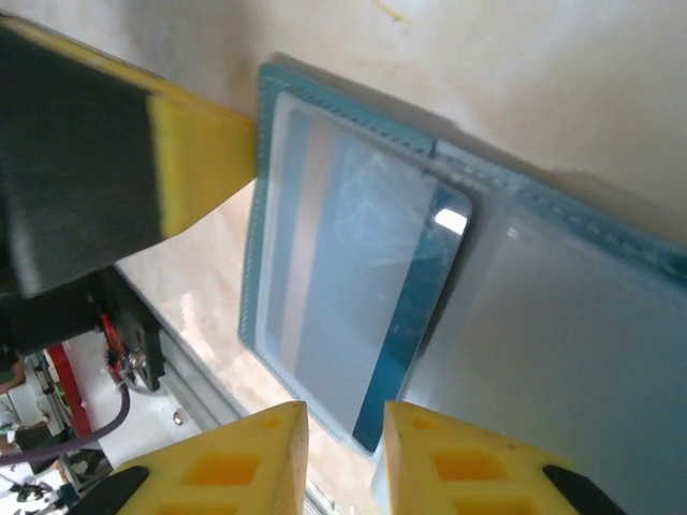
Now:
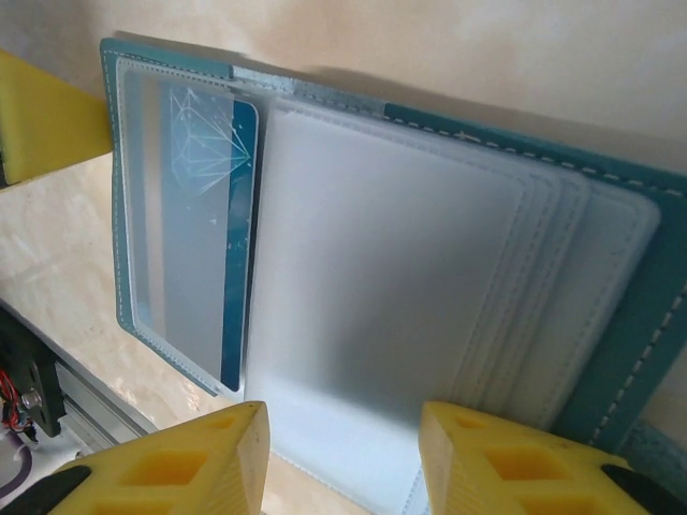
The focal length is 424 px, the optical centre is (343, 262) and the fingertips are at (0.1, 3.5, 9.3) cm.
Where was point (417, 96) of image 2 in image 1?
out of view
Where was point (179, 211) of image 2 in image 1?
[337, 270]
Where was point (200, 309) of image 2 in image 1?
[341, 367]
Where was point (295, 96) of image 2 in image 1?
[520, 196]
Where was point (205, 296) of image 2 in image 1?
[350, 359]
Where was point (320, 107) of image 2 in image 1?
[558, 224]
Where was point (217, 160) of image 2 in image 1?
[398, 241]
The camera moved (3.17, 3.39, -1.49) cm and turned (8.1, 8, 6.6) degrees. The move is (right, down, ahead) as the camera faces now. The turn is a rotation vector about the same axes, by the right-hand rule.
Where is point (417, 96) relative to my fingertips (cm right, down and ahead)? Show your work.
Same point in image 1: out of view, so can't triangulate
Depth ≈ 8.0 cm
Right of the camera = (x − centre x) × depth ÷ focal length = (417 − 343) × 8.0 ÷ 424 = 1.4 cm
Down from the camera = (y − centre y) × depth ÷ focal length = (96 − 262) × 8.0 ÷ 424 = -3.1 cm
Offset = (right, down, depth) − fingertips = (1.4, -3.1, 8.0) − (0.1, 3.5, 9.3) = (1.3, -6.6, -1.3) cm
If I closed now, would that point be between the fingertips? no
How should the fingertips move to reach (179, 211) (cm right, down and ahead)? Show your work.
Same point in image 1: (337, 270)
Lens distortion: small
Corrected for the turn = (337, 270) rotated by (-8.1, -8, -6.6) degrees = (281, 335)
Parallax in y = 335 − 211 = 124 px
Pixels from centre = 335 − 262 = 73 px
Depth = (focal length × move down − pixels from centre × move ahead) ÷ parallax = (424 × 3.39 − 73 × (-1.49)) ÷ 124 = (1437.36 − (-108.77)) ÷ 124 = 1546.13 ÷ 124 = 12.5 cm
Right of the camera = (x − centre x) × depth ÷ focal length = (179 − 343) × 12.5 ÷ 424 = -4.8 cm
Down from the camera = (y − centre y) × depth ÷ focal length = (211 − 262) × 12.5 ÷ 424 = -1.5 cm
Offset = (right, down, depth) − fingertips = (-4.8, -1.5, 12.5) − (0.1, 3.5, 9.3) = (-4.9, -5.0, 3.2) cm
If I closed now, would that point be between the fingertips? no
